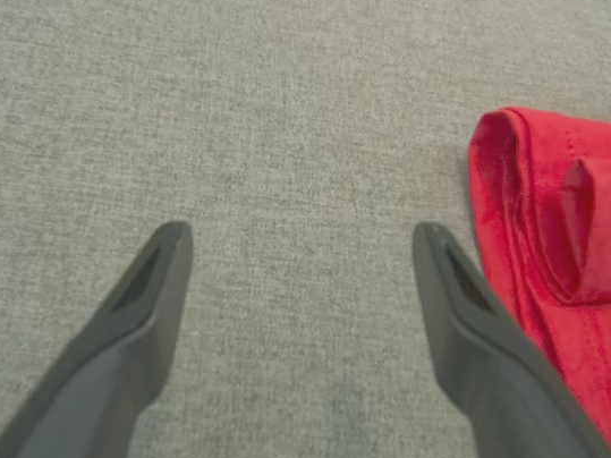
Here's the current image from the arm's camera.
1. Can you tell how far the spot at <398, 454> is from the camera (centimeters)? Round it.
Maybe 13 cm.
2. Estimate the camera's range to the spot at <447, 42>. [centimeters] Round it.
About 23 cm from the camera.
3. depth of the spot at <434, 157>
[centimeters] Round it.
I'd say 18 cm.
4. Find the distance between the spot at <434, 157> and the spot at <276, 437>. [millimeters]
Roughly 105 mm in a straight line.
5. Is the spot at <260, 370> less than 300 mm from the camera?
yes
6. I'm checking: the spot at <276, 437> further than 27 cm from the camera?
no
